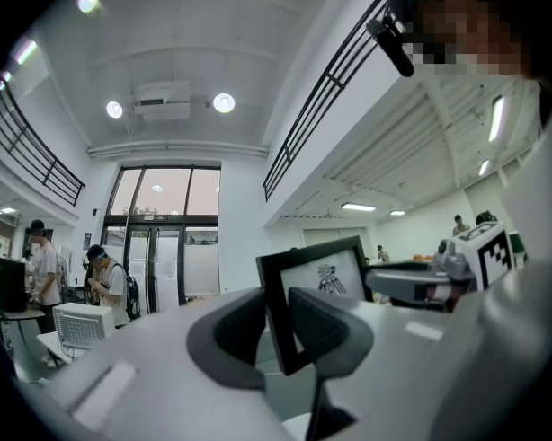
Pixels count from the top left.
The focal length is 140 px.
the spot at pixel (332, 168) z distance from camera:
195.9cm
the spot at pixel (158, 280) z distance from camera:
253.2cm
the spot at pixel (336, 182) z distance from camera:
229.5cm
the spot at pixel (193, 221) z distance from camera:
327.1cm
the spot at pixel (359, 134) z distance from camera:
108.7cm
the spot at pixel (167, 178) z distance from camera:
338.6cm
